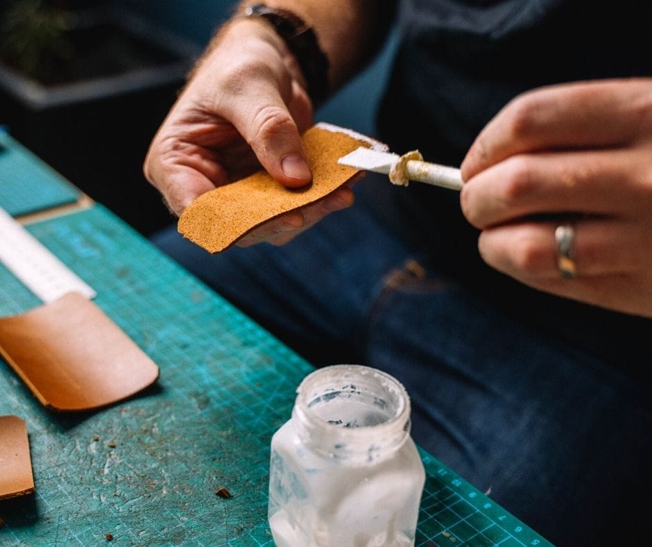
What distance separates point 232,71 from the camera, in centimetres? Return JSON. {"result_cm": 53}
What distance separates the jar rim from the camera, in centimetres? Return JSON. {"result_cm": 42}
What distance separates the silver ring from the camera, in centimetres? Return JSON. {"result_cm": 40}
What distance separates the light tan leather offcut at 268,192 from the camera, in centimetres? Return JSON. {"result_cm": 50}
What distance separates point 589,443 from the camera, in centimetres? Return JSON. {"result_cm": 53}
